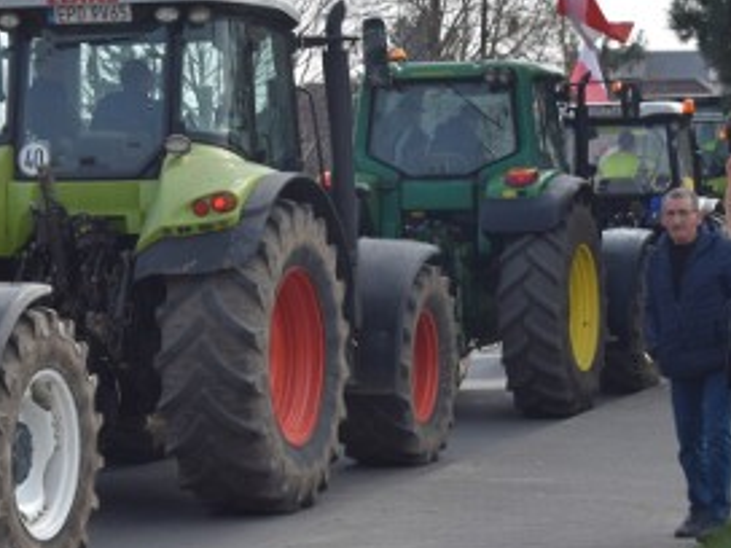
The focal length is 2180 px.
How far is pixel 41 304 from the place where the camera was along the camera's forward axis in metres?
9.88

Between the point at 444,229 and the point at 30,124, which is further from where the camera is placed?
the point at 444,229

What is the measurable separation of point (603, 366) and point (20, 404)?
27.4 feet

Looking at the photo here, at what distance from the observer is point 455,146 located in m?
15.5

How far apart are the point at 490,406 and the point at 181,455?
589 cm

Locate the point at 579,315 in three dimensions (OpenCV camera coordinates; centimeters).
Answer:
(151, 29, 1542)

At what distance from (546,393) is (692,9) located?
8.47 m

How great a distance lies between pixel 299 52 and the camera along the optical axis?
12277 mm

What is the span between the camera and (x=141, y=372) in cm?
1087

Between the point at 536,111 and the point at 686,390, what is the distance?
5845 millimetres

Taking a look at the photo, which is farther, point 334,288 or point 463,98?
point 463,98

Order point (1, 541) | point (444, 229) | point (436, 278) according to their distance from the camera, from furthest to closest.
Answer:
point (444, 229), point (436, 278), point (1, 541)

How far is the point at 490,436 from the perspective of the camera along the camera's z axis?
14.1 metres

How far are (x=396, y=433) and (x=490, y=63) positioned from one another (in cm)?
422

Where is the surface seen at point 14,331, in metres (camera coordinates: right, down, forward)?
(-1.37, 0.23, 8.51)

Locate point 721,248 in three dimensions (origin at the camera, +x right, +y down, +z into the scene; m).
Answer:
(1.64, -0.12, 10.07)

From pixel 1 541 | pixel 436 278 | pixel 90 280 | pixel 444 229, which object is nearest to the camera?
pixel 1 541

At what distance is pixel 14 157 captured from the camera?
1111 centimetres

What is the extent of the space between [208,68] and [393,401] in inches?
90.0

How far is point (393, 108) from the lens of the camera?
51.8ft

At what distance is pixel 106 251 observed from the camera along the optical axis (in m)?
10.8

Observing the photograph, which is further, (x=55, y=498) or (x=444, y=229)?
(x=444, y=229)

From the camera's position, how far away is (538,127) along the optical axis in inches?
615
